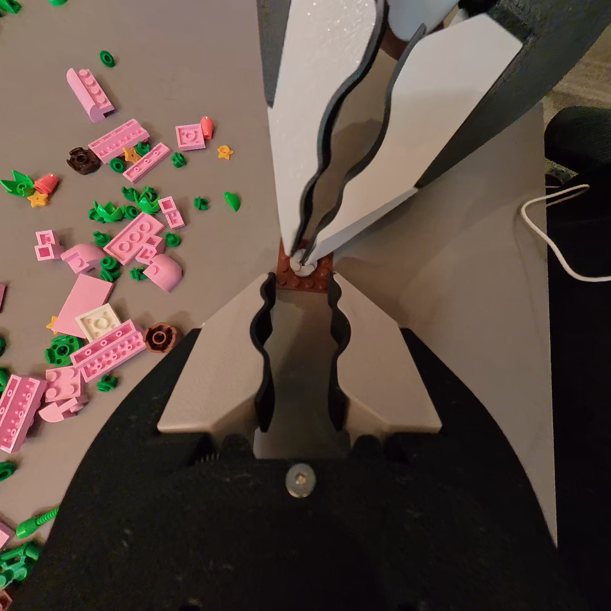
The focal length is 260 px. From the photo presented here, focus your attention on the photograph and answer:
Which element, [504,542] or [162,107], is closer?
[504,542]

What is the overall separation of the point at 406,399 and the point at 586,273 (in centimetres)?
17.6

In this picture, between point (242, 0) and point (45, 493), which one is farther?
point (242, 0)

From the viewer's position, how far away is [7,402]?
4.87 inches

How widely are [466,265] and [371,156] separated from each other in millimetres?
111

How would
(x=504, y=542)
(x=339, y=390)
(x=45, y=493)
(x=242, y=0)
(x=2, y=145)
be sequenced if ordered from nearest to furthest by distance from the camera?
(x=504, y=542)
(x=339, y=390)
(x=45, y=493)
(x=2, y=145)
(x=242, y=0)

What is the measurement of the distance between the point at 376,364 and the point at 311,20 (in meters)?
0.103

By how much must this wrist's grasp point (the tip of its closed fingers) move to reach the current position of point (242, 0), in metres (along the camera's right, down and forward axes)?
(-0.049, -0.222, 0.046)

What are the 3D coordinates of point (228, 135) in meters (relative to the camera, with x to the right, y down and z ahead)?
(-0.052, -0.114, 0.172)

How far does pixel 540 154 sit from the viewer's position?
0.191 m

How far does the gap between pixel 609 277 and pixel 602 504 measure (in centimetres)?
12.0

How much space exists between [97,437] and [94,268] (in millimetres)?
122

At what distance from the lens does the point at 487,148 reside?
0.188 m

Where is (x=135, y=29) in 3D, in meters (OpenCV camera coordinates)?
(-0.123, -0.199, 0.184)

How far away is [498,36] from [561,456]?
20.1 centimetres

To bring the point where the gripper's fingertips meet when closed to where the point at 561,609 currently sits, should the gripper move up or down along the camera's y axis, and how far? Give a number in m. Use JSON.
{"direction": "down", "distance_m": 0.060}

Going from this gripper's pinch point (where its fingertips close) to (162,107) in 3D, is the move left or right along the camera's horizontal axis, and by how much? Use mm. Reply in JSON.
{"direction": "left", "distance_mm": 96}

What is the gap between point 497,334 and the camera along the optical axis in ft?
0.517

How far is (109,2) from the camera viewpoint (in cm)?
18.7

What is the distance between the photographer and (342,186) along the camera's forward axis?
10.0 centimetres

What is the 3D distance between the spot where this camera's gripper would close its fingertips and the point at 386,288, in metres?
0.050

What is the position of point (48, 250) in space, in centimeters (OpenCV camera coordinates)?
(-14.2, -3.1, 14.2)

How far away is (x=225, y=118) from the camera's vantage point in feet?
0.574

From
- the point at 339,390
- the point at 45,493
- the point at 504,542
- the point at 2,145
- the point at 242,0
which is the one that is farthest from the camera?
the point at 242,0

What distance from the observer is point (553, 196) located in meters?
0.180

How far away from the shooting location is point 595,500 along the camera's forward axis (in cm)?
13.3
